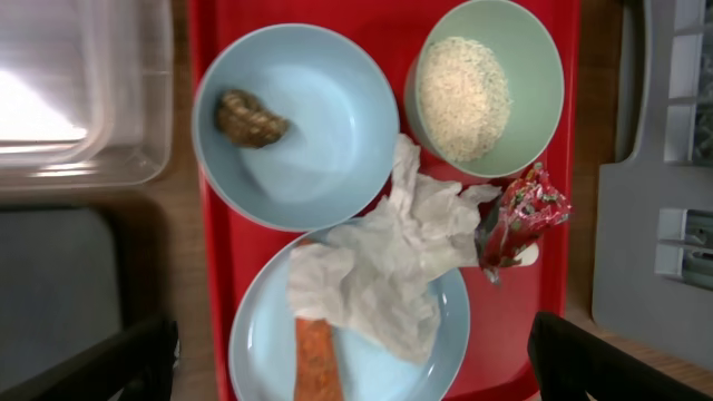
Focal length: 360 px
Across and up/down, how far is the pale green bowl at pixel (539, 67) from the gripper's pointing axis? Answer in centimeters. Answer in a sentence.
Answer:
Move the gripper 13.7 cm to the right and 4.4 cm up.
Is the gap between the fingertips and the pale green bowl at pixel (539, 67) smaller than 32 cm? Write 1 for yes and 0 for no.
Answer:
1
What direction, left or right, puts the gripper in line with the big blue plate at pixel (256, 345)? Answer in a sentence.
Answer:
Horizontally, the big blue plate at pixel (256, 345) is offset from the gripper to the left.
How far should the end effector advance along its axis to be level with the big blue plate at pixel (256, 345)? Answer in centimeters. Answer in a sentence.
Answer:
Counting only the direction the gripper points, the big blue plate at pixel (256, 345) is ahead of the jaw tips by 11.9 cm.
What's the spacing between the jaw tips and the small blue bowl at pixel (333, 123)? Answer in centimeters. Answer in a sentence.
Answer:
Distance from the claw tips to the small blue bowl at pixel (333, 123) is estimated at 18.7 cm.
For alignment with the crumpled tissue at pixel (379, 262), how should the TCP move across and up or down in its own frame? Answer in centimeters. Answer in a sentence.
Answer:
The gripper should go 1.5 cm to the right and 7.1 cm down.
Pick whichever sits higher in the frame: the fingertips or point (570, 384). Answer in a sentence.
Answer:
In the frame, the fingertips appear higher than point (570, 384).
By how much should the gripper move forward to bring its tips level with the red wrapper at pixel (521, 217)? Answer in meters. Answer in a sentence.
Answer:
For the fingertips to be even with the red wrapper at pixel (521, 217), the arm must advance 0.205 m.
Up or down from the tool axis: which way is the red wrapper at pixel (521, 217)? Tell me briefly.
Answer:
Move down.
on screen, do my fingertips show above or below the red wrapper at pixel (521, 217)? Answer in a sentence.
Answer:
The fingertips appear below the red wrapper at pixel (521, 217) in the picture.
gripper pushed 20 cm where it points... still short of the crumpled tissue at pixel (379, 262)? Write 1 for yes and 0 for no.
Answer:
0
